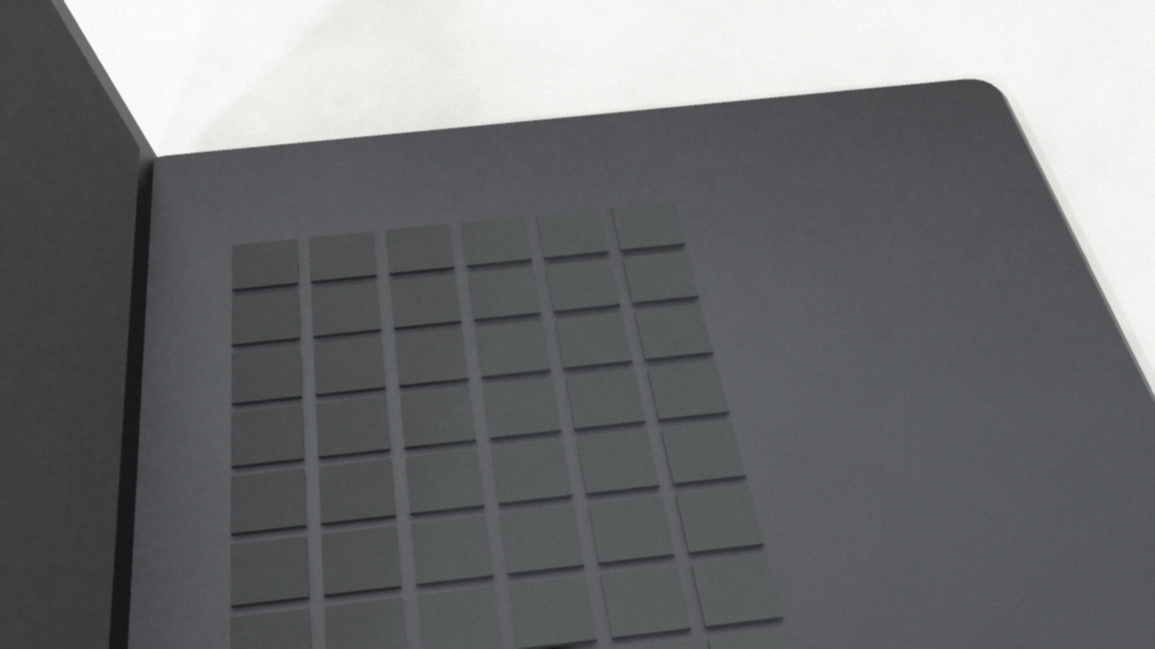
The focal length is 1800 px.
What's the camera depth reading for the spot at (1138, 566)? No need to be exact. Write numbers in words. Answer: Thirty-seven centimetres
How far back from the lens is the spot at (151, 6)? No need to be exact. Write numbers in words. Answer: Fifty-four centimetres
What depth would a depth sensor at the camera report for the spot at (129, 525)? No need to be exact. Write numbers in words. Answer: Thirty-eight centimetres
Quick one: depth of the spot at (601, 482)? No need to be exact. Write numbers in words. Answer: Thirty-nine centimetres
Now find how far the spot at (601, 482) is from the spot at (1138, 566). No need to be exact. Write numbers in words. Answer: Eleven centimetres
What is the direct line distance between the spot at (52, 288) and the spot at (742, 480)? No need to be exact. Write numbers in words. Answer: Fifteen centimetres
